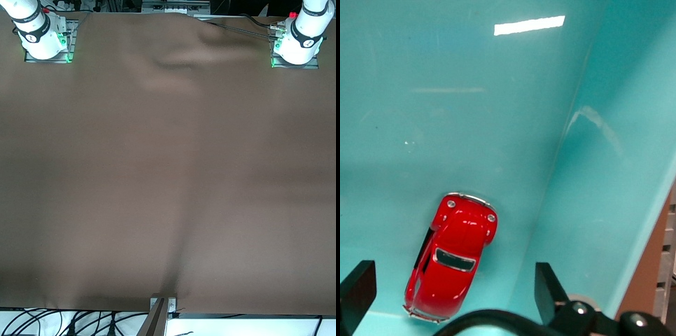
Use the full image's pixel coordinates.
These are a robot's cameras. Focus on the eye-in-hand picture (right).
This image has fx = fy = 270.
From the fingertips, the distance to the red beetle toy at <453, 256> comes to 31 millimetres.
